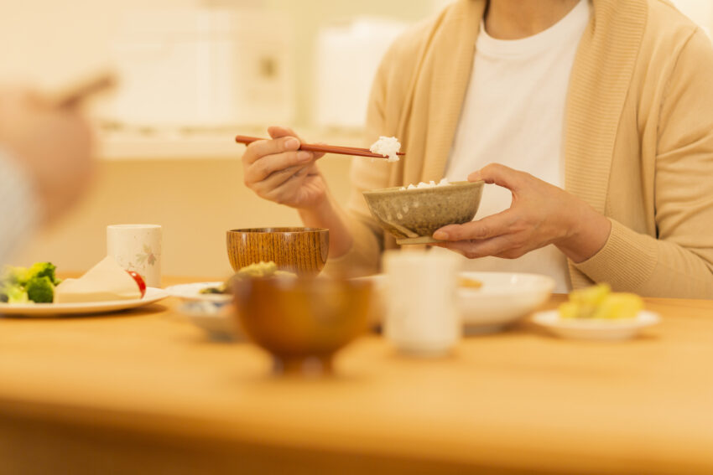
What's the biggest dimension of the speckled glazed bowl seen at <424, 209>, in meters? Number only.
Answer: 0.12
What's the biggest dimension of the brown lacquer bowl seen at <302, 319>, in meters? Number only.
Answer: 0.11
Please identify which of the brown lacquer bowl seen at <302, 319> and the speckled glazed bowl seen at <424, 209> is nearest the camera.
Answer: brown lacquer bowl
